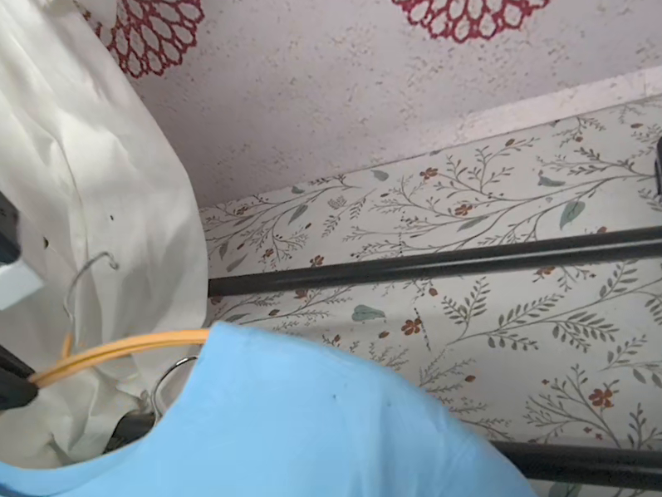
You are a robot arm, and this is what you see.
How far back is pixel [126, 33] relative to pixel [591, 317], as seen by the camera, in cm? Leave out the unit. 23.4
How far back is pixel [502, 264] relative to pixel [556, 390], as seen by the camera, in cm? Leave out the unit. 9.0
How far back is pixel [241, 164] relative to pixel [236, 5], as seen by the camera, in cm? Leave out the unit. 13.0
distance from pixel [126, 33] to pixel [591, 317], in cm? Leave out the unit. 55.9
